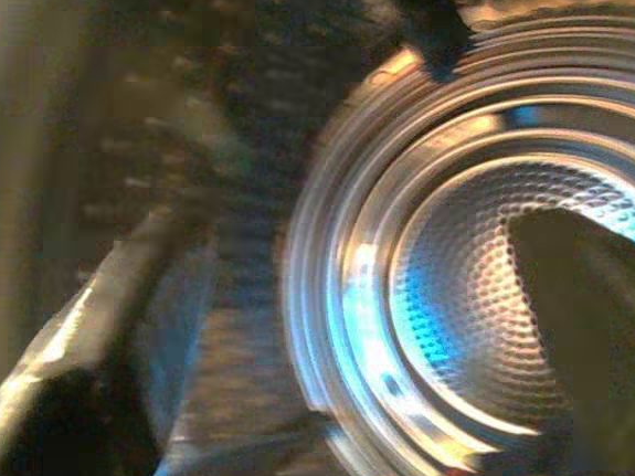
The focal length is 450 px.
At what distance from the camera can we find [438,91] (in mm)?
601

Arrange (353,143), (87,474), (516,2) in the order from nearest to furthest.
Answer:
(87,474) < (516,2) < (353,143)

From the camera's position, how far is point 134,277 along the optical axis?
66 millimetres

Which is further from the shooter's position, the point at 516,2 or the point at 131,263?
the point at 516,2

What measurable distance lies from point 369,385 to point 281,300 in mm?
159

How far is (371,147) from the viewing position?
0.540m

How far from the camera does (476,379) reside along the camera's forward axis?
1.760ft

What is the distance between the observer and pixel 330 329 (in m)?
0.595

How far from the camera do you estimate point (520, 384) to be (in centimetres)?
49.9

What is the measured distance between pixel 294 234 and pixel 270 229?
0.111ft

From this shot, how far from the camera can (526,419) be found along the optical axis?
0.488 m

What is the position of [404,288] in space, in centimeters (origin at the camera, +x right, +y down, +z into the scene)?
(11.6, 6.7, 58.6)

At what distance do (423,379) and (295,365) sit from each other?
16.7cm

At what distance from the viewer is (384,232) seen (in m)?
0.566

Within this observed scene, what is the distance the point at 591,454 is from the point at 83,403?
0.259 ft

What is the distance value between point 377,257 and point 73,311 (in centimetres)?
53.6

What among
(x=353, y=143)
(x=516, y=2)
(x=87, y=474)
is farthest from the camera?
(x=353, y=143)

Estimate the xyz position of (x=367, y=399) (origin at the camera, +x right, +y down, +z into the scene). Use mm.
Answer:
(65, 208, 572)

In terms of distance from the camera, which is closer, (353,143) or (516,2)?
(516,2)

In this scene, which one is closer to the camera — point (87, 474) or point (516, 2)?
point (87, 474)

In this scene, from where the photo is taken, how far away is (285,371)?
1.927 ft

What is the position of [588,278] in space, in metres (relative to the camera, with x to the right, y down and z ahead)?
(0.046, 0.007, 0.074)

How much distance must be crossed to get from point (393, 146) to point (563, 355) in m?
0.475
